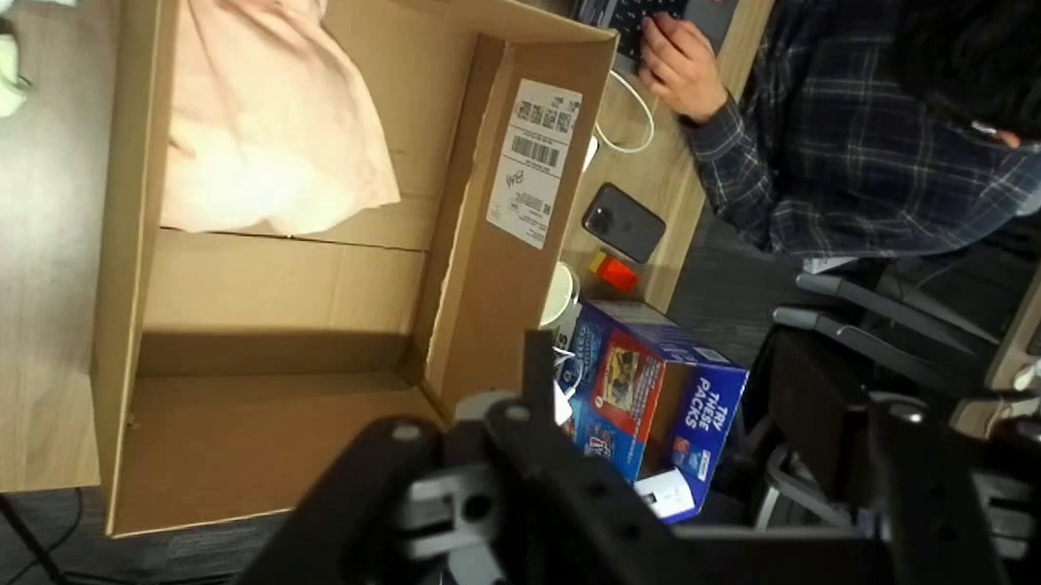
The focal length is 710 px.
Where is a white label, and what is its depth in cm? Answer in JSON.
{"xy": [534, 163], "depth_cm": 71.6}
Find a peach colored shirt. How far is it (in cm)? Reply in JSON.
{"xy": [266, 118], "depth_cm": 69.5}
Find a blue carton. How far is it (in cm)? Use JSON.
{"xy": [710, 407], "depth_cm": 103.1}
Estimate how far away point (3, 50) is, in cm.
60.2
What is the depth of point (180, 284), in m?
0.770
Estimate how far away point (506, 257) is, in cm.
75.0
